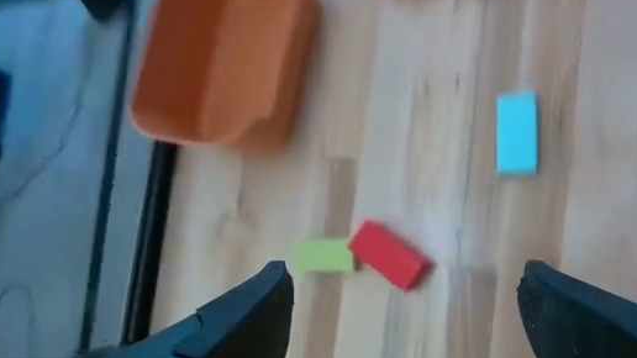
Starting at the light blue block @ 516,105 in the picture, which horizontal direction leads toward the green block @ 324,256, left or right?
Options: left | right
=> left
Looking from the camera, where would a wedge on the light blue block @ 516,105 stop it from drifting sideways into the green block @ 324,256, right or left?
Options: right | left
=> left
